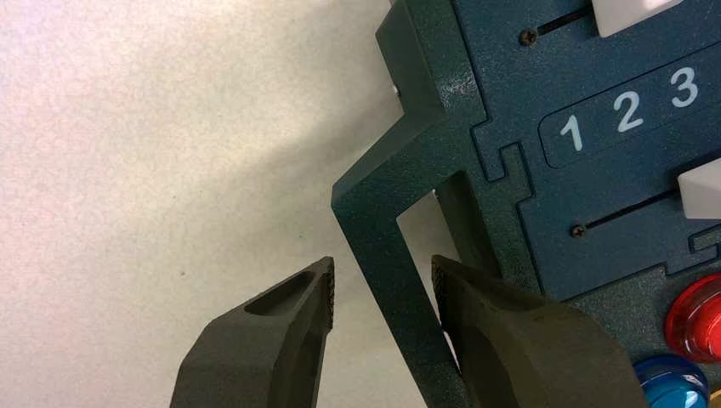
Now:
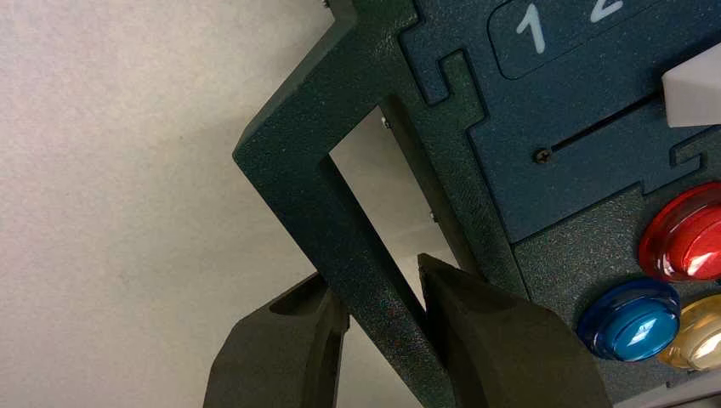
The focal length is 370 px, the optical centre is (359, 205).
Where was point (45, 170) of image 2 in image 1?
hidden
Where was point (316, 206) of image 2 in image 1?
moved
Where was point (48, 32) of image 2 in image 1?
[203, 288]
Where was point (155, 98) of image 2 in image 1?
hidden
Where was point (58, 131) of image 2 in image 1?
hidden
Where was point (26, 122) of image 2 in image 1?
[183, 344]
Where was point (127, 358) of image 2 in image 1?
out of view
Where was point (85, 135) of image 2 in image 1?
hidden
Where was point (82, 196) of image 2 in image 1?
hidden
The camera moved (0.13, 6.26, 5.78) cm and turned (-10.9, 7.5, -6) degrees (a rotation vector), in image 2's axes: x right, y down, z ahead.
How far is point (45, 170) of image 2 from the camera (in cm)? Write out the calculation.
Same point in image 1: hidden, so can't triangulate
Estimated depth ≈ 16.1 cm
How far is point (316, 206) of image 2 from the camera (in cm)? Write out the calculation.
Same point in image 1: it moved, so can't triangulate
Estimated depth ≈ 9.3 cm
